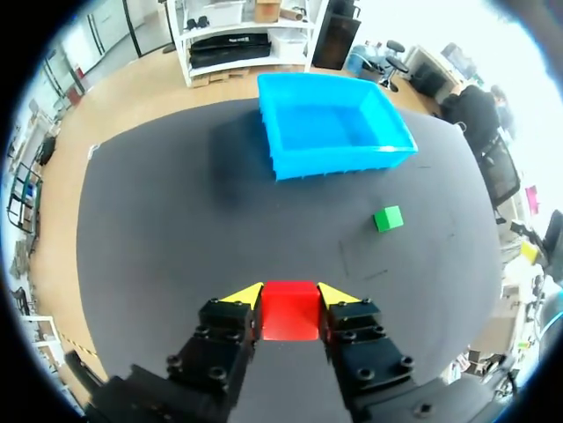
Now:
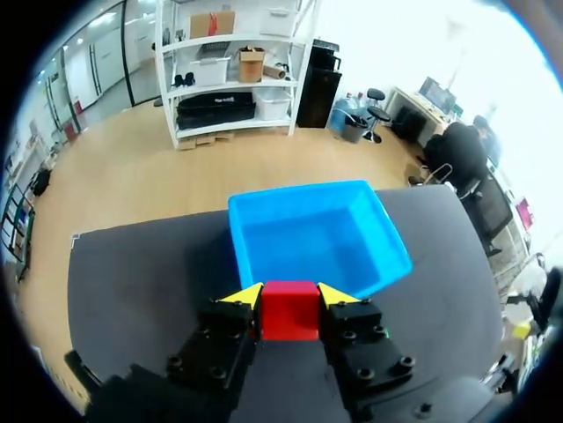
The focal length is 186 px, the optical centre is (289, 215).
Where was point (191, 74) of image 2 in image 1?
[204, 17]
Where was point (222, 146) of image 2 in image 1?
[236, 82]
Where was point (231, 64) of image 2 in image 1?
[247, 8]
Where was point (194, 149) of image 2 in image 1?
[208, 85]
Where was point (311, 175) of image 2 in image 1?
hidden
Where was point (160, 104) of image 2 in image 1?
[170, 49]
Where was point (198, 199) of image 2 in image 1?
hidden
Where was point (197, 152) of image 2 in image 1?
[210, 87]
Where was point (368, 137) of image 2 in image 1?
[384, 85]
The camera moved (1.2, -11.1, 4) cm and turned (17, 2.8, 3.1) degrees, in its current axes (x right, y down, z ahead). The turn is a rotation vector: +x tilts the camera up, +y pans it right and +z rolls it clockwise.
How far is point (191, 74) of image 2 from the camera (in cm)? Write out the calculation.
Match in image 1: (204, 17)
Lens distortion: too large to triangulate
Estimated depth: about 96.4 cm
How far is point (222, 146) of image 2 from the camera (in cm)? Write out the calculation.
Match in image 1: (236, 82)
Lens distortion: too large to triangulate
Estimated depth: about 145.0 cm
